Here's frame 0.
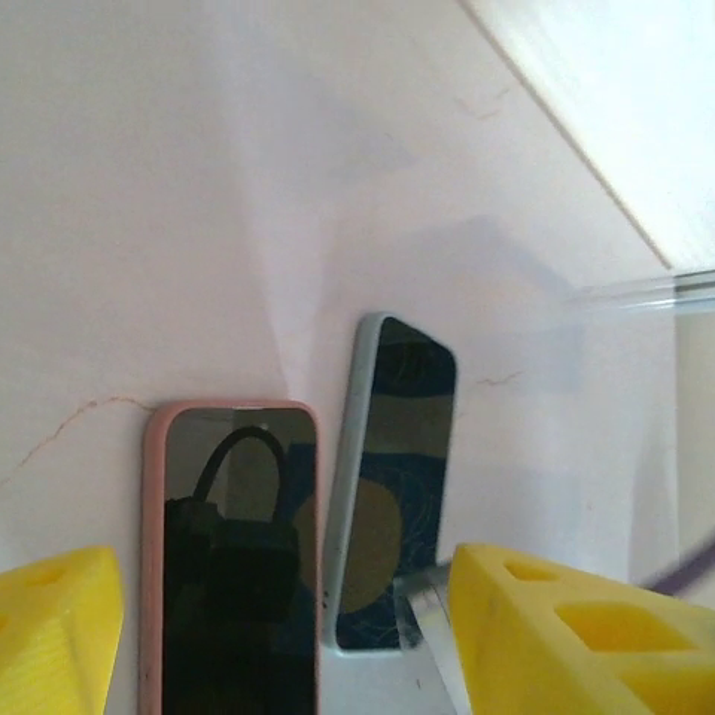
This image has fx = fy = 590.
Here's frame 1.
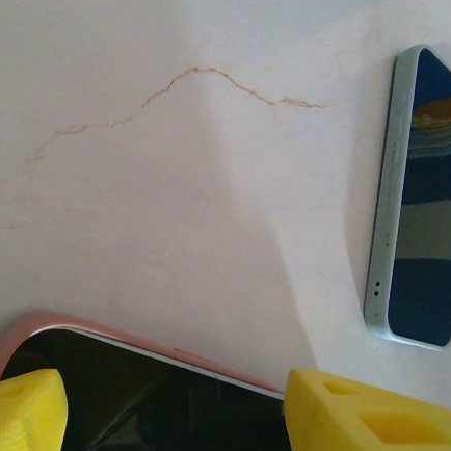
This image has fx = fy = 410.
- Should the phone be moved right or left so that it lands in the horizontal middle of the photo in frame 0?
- Right.
